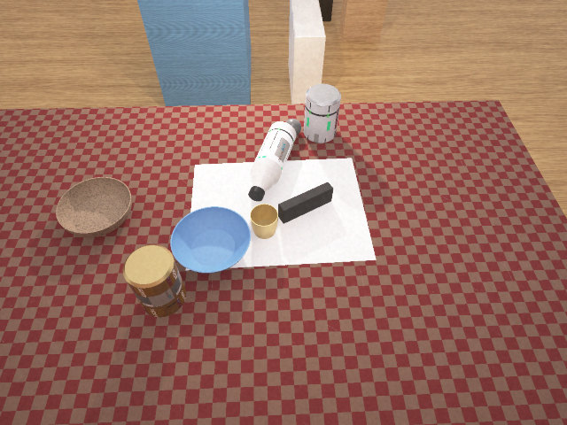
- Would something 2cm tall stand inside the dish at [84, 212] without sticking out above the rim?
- yep
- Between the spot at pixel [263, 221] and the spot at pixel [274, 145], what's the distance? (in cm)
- 16cm
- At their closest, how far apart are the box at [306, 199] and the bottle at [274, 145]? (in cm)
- 4cm
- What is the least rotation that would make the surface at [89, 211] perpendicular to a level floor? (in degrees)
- 90 deg
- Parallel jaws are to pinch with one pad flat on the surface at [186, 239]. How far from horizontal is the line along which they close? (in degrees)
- 50 deg
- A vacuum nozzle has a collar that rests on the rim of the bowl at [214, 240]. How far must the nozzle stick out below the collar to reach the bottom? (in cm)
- 3cm
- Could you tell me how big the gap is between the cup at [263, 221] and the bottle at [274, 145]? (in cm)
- 3cm
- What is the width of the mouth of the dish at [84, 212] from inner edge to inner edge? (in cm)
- 13cm
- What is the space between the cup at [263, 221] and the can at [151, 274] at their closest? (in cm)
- 15cm
